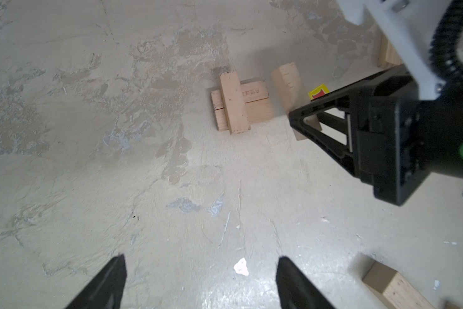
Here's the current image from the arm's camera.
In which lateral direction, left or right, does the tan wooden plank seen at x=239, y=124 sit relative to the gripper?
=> Right
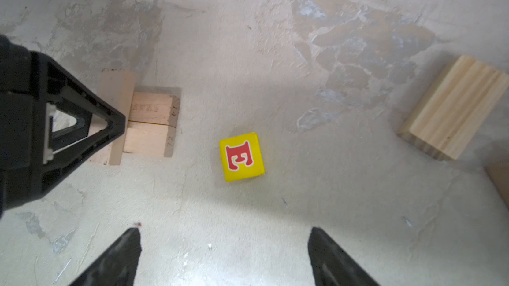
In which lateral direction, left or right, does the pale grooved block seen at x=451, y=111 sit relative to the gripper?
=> Right
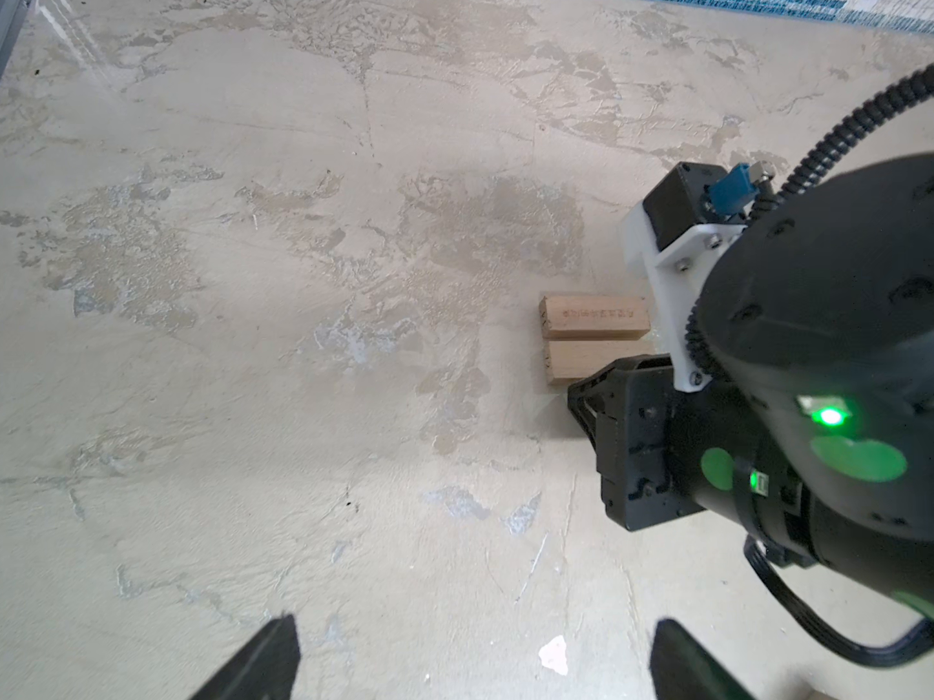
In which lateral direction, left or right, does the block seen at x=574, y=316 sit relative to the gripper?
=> Right
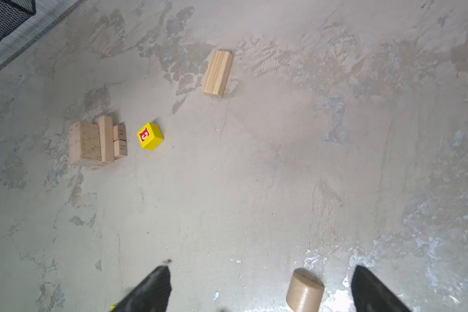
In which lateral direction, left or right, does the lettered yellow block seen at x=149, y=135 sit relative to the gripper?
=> Left
